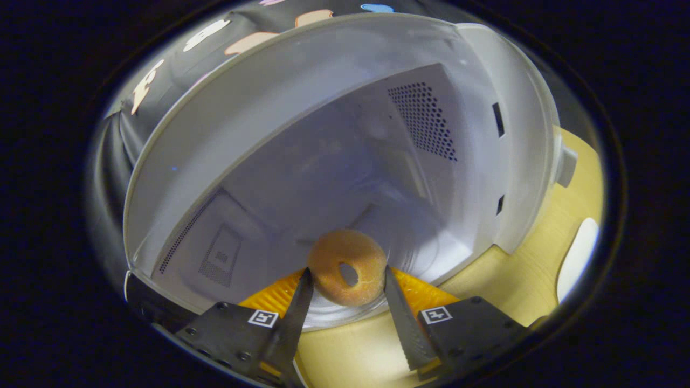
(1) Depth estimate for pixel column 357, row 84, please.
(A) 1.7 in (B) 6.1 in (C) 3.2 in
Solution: (A)
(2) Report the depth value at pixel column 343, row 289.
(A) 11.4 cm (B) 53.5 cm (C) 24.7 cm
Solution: (A)
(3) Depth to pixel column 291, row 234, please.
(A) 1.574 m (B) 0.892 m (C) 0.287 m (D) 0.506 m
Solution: (C)
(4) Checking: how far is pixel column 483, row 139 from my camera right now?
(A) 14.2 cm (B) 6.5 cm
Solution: (B)
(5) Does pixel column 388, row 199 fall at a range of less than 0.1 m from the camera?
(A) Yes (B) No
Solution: (B)
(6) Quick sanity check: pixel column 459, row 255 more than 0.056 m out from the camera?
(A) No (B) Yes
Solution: (B)
